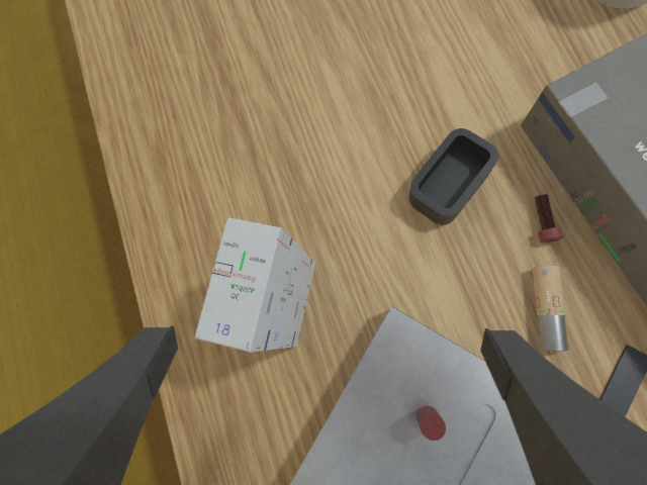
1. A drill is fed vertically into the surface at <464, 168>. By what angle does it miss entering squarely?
0 degrees
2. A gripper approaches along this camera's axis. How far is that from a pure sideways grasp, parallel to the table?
75 degrees
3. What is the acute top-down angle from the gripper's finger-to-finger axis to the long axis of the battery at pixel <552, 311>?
90 degrees
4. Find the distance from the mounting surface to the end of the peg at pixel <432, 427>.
4 cm
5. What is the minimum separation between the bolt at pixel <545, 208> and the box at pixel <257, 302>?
20 cm
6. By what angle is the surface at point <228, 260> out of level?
0 degrees
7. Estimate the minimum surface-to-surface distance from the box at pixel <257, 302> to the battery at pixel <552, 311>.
19 cm
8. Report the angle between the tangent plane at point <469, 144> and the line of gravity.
2 degrees
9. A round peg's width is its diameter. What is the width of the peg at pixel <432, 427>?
2 cm
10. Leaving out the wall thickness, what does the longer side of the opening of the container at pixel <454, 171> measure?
7 cm
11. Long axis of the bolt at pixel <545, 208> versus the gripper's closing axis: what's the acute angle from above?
83 degrees
